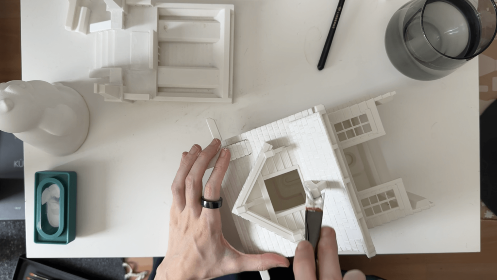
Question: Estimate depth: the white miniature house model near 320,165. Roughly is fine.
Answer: Estimated at 36 cm.

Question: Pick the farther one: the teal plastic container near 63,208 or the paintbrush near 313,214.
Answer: Looks like the teal plastic container.

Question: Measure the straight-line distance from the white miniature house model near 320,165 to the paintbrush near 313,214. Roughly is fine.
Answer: Around 6 cm.

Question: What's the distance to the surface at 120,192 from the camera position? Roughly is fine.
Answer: 44 cm or so.

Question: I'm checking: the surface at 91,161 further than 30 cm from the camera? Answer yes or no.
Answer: yes

